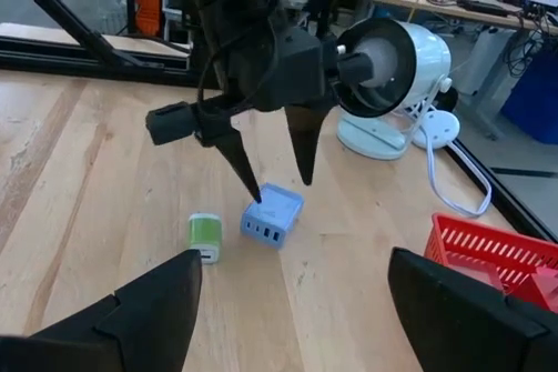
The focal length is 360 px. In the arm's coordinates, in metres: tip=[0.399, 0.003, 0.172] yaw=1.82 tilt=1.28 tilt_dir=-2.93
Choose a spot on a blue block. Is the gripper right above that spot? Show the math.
Blue block: pixel (269, 220)
Going straight down, the gripper lands: below the image
Error right in the image ≈ 0.014 m
Error up in the image ≈ 0.172 m
Image right, in the arm's axes = (cos(yaw), sin(yaw)) = (cos(1.82), sin(1.82)) = (-0.247, 0.969)
Image up, in the arm's axes = (-sin(yaw), cos(yaw)) = (-0.969, -0.247)
Move = error right × image right + error up × image up = 0.014 × (-0.247, 0.969) + 0.172 × (-0.969, -0.247) = (-0.170, -0.029) m
Target = tip + move = (0.399, 0.003) + (-0.170, -0.029) = (0.229, -0.026) m
Length of the move = √((-0.170)² + (-0.029)²) = 0.172 m
Lined up (within 0.02 m)? 0.172 ≥ 0.02, so no
